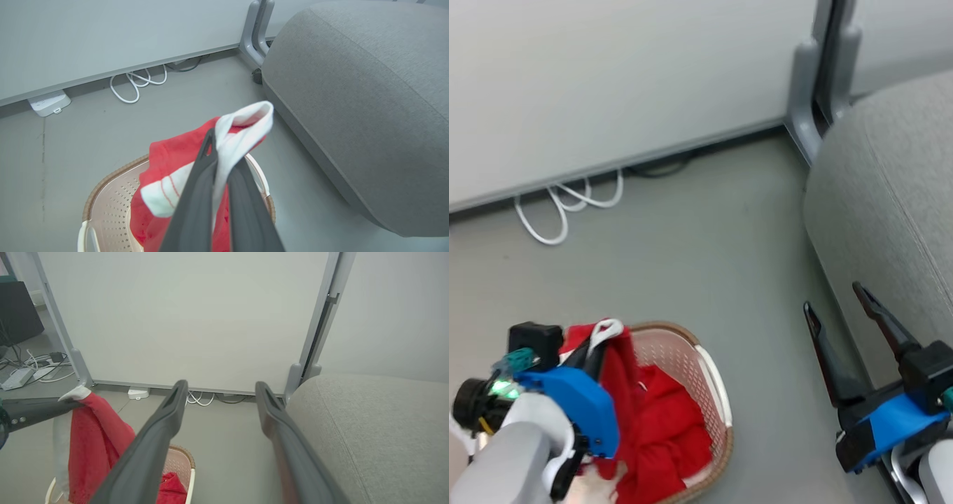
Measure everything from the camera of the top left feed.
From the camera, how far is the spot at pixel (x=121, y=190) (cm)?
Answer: 32.2 centimetres
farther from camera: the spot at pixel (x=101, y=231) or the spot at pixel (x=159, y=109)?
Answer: The spot at pixel (x=159, y=109)
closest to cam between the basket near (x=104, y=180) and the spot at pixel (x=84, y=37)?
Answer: The basket near (x=104, y=180)
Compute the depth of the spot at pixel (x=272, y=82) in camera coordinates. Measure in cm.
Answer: 51.7 centimetres
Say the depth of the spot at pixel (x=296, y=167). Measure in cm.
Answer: 52.3 centimetres
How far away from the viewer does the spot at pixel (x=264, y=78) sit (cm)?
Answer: 55.0 centimetres
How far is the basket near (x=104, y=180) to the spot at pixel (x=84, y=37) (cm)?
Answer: 36.4 centimetres
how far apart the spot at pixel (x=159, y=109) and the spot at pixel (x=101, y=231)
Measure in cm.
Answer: 36.2 centimetres
